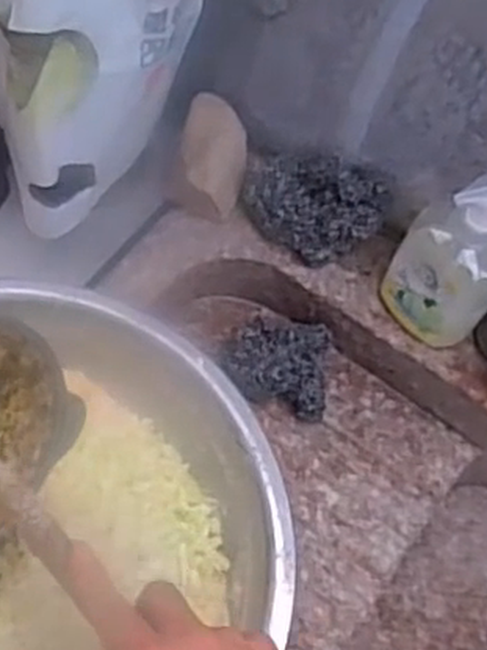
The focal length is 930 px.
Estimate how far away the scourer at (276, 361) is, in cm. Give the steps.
Edges: (219, 354), (328, 378)
Real span ≈ 9.7 cm
Span in pixels = √((328 - 219)² + (378 - 354)²) = 112 px
Distance = focal length × real span / span in pixels = 930 × 9.7 / 112 = 80.5 cm
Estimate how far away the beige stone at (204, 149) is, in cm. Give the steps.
Edges: (224, 99), (197, 215)
Real span ≈ 10.6 cm
Span in pixels = √((224 - 197)² + (215 - 99)²) = 119 px
Distance = focal length × real span / span in pixels = 930 × 10.6 / 119 = 82.8 cm
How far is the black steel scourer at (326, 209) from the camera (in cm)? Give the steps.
Edges: (241, 203), (393, 203)
Real span ≈ 13.0 cm
Span in pixels = 393 - 241 = 152 px
Distance = focal length × real span / span in pixels = 930 × 13.0 / 152 = 79.5 cm
